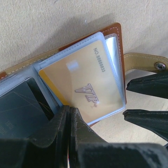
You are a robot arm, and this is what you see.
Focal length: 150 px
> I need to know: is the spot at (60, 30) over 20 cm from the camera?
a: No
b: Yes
a: No
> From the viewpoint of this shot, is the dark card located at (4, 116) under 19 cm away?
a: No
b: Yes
b: Yes
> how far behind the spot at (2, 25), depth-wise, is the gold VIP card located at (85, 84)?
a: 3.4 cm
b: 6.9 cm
a: 3.4 cm
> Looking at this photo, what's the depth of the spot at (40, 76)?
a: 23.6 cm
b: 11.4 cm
b: 11.4 cm
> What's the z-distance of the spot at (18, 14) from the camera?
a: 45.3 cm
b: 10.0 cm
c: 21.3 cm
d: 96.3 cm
b: 10.0 cm
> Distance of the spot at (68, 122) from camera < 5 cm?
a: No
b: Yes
a: No
